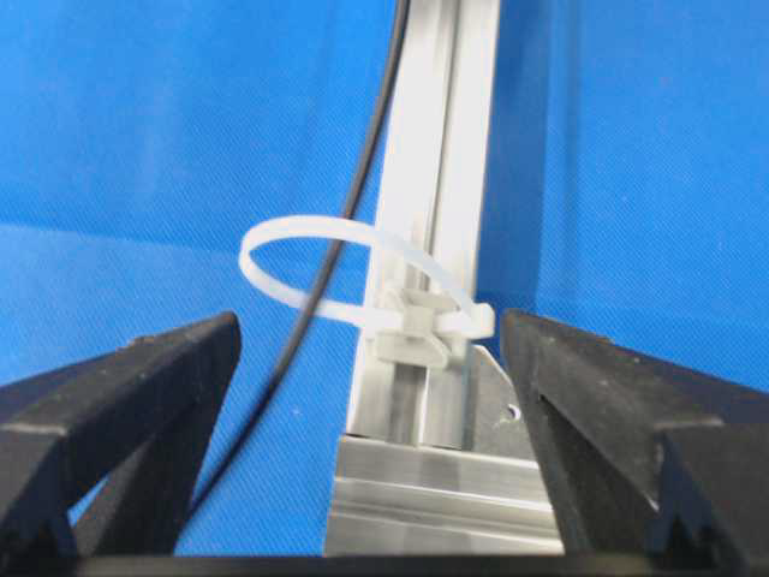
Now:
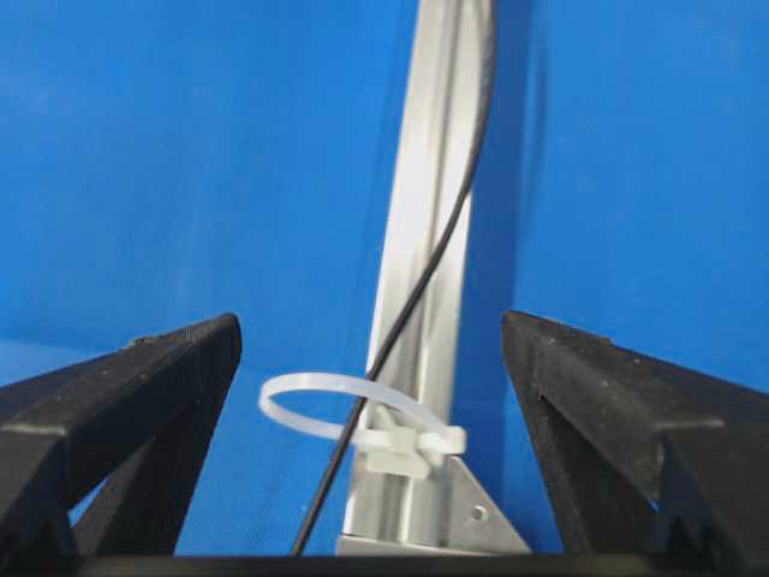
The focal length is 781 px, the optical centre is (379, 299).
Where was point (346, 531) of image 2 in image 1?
[349, 430]
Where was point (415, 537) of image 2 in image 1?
[432, 439]
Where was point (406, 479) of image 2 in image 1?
[422, 368]
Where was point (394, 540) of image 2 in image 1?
[407, 442]
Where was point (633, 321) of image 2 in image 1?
[690, 199]
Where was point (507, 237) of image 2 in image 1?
[540, 103]
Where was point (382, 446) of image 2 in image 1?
[393, 330]
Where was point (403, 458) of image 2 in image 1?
[418, 344]
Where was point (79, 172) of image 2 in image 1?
[34, 26]
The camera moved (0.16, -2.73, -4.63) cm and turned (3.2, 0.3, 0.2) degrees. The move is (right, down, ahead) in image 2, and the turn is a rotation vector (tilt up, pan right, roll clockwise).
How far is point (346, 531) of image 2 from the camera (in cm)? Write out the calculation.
Match in image 1: (349, 430)
Lens distortion: small
With the camera's turn undone = (349, 430) rotated by (-3.2, -0.3, -0.2) degrees = (345, 475)
Parallax in y = 475 - 531 = -56 px
Pixels from centre = 475 - 299 = 176 px
Depth = (focal length × move down - pixels from centre × move ahead) / parallax = (781 × (-2.73) - 176 × (-4.63)) / (-56) = (-2132.13 - (-814.88)) / (-56) = -1317.25 / (-56) = 23.5 cm
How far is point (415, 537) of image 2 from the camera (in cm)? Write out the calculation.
Match in image 1: (432, 439)
Lens distortion: small
With the camera's turn undone = (432, 439) rotated by (-3.2, -0.3, -0.2) degrees = (429, 484)
Parallax in y = 484 - 537 = -53 px
Pixels from centre = 484 - 299 = 185 px
Depth = (focal length × move down - pixels from centre × move ahead) / parallax = (781 × (-2.73) - 185 × (-4.63)) / (-53) = (-2132.13 - (-856.55)) / (-53) = -1275.58 / (-53) = 24.1 cm
